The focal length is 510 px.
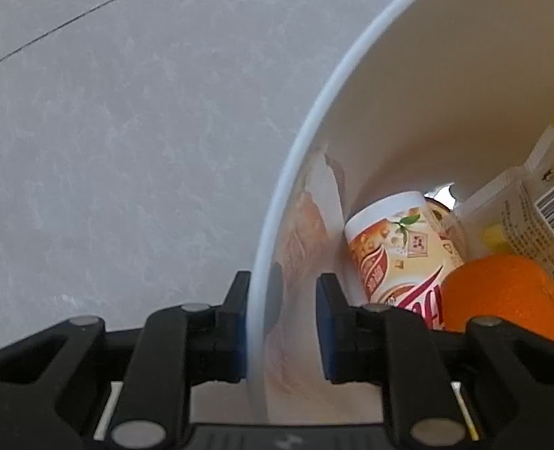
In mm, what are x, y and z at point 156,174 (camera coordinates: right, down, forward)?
(-99, -40, 413)

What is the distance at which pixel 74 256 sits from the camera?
0.418 m

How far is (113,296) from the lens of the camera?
16.22 inches

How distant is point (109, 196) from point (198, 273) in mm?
101

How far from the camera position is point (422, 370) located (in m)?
0.080

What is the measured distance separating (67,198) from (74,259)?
0.053m

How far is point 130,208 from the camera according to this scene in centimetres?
41.5

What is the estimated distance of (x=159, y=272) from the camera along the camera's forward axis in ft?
1.339

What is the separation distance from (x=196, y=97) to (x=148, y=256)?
0.450 ft

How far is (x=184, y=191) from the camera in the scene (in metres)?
0.410

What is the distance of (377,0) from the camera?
15.75 inches

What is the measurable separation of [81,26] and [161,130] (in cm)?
13.8

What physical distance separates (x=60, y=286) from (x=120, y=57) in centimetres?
20.8

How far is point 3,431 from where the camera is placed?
0.062 meters

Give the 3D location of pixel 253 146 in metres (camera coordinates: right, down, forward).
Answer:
(-0.019, -0.062, 0.405)

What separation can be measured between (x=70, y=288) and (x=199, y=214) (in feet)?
0.441

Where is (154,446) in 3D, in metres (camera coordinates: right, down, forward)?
(-0.017, 0.031, 0.065)

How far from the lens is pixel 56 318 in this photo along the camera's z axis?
417mm
